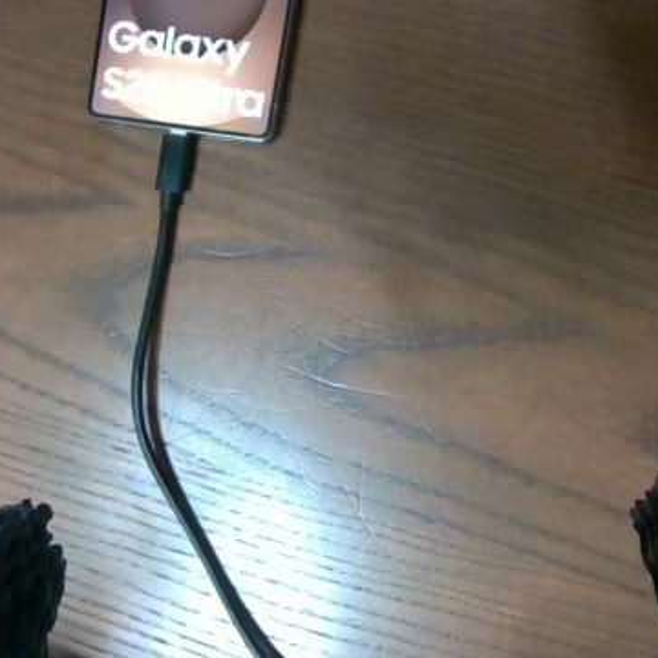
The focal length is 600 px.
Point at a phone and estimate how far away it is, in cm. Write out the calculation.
Pixel: (192, 53)
Edges: (97, 48), (287, 72)
Apparent span = √((287 - 97)² + (72 - 48)²) = 192 px
True span ≈ 7.8 cm
Distance from the camera = focal length × true span / apparent span = 600 × 7.8 / 192 = 24.4 cm
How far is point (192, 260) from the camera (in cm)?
24.2
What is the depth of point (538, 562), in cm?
23.6
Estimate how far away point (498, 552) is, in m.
0.237
